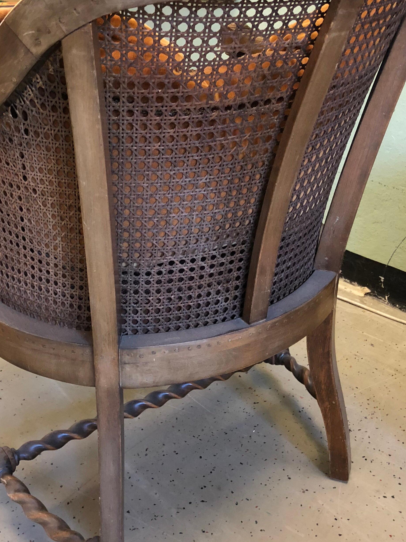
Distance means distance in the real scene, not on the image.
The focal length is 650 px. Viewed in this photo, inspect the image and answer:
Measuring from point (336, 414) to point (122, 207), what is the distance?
0.78 metres

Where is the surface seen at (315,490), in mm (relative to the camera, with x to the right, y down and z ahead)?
(250, 489, 1516)

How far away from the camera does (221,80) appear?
829mm

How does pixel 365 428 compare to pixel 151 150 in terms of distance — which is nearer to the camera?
pixel 151 150

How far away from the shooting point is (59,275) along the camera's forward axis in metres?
1.05

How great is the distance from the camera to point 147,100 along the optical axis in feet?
2.76

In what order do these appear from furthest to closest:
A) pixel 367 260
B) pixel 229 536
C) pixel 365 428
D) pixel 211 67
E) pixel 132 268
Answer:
pixel 367 260
pixel 365 428
pixel 229 536
pixel 132 268
pixel 211 67

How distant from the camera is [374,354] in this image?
1975 mm

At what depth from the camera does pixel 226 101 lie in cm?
85

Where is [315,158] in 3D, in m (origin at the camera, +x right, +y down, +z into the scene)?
(0.18, -0.18, 1.07)

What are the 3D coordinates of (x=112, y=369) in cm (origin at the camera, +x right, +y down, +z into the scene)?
(-14, 15, 102)

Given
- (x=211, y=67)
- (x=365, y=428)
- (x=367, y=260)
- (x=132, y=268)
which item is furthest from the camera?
(x=367, y=260)

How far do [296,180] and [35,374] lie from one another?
2.46 feet

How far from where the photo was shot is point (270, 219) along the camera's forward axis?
1.00 m

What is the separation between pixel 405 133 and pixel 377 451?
937mm

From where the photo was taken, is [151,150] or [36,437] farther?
[36,437]

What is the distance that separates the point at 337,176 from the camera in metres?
2.25

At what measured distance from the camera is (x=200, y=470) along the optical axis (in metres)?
1.56

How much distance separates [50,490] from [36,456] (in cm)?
9

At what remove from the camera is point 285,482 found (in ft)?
5.05

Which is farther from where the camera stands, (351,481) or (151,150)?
(351,481)

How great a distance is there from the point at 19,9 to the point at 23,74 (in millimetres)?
93

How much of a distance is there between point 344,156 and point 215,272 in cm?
119
